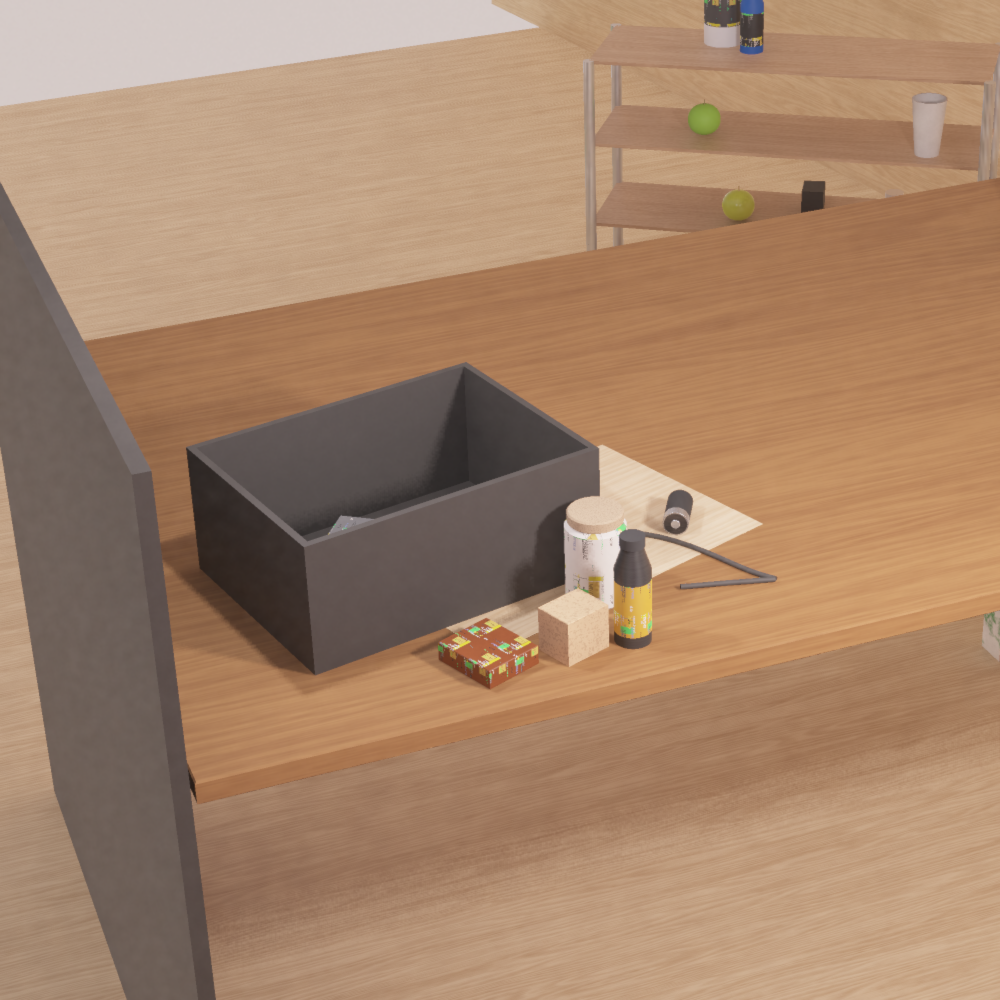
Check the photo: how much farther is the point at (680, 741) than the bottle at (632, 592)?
1.26m
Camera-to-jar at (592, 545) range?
2.68m
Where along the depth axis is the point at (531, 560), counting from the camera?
2.74m
